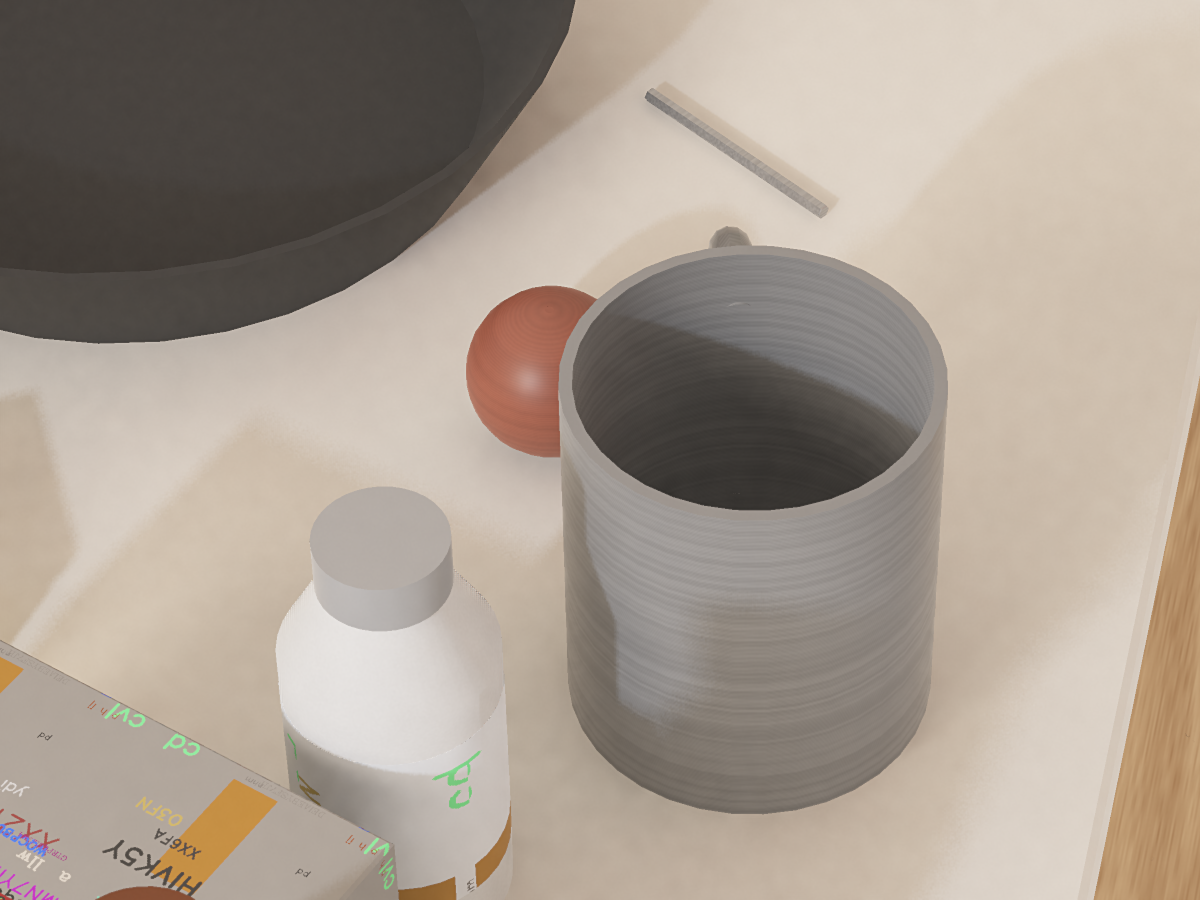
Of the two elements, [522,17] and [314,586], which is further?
[522,17]

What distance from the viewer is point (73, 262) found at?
3.678 ft

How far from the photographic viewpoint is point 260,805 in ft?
2.94

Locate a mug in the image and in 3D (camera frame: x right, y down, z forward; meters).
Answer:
[751, 602], at (0.033, 0.034, 0.940)

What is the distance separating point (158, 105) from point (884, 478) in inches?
12.33

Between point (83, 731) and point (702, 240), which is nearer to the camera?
point (83, 731)

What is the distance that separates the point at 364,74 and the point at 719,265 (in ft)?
0.72

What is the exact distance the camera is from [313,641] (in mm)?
912

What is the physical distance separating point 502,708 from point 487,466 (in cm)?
14.6

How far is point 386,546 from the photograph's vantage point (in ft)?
2.96

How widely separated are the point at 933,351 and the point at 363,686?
15.2cm

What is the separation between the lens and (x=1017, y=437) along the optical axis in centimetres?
107.7

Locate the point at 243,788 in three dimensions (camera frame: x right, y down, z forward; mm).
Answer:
(-75, 71, 899)

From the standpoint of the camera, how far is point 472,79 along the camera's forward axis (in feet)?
3.84

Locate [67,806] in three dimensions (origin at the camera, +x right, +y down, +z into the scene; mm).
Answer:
(-112, 75, 897)

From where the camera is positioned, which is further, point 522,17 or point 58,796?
point 522,17

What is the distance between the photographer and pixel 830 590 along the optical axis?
942mm

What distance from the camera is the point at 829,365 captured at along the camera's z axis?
999 mm
